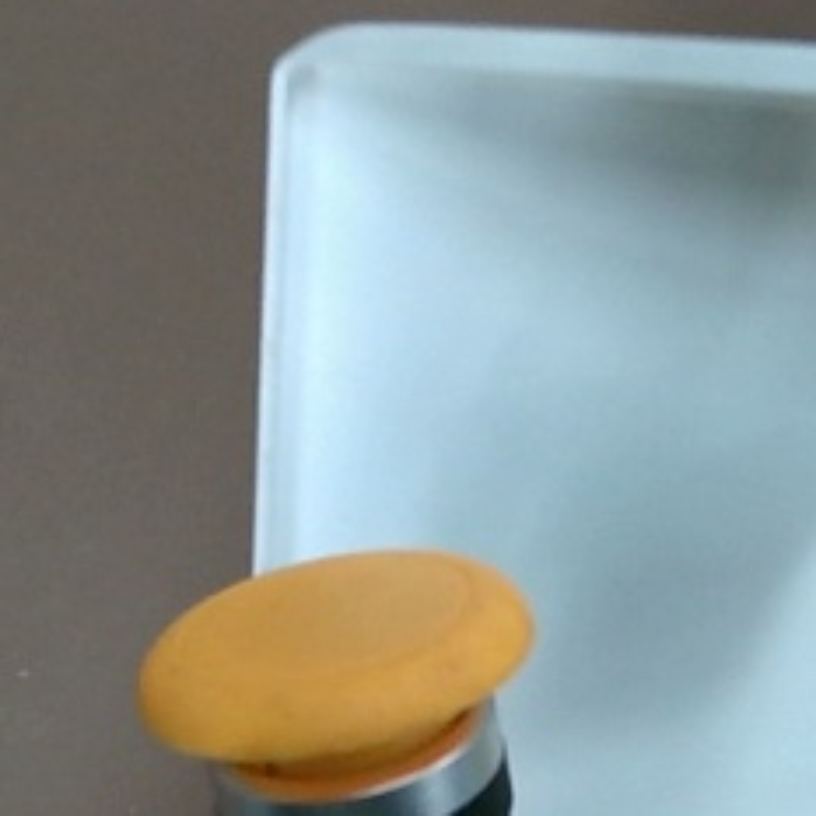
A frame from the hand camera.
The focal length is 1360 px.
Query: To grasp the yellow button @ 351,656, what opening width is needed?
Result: 39 millimeters.
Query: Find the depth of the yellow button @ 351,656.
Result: 138 millimeters.
